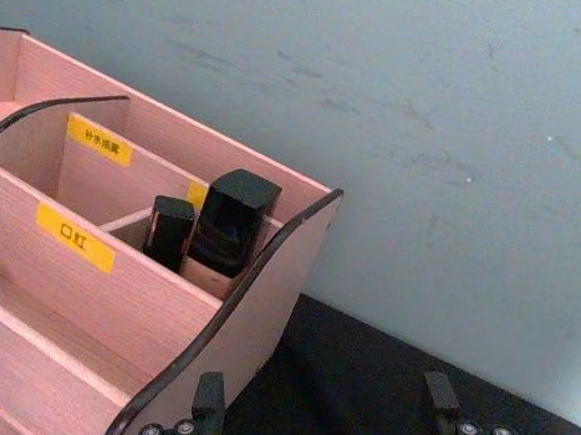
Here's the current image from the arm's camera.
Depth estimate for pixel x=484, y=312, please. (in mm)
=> About 409 millimeters.
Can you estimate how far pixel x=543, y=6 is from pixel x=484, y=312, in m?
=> About 0.237 meters.
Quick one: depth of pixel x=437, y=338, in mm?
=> About 432 millimeters.
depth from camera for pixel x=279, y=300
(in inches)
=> About 11.2 inches.
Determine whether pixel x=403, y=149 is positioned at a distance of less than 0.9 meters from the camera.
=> Yes.
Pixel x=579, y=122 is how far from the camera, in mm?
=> About 343 millimeters.
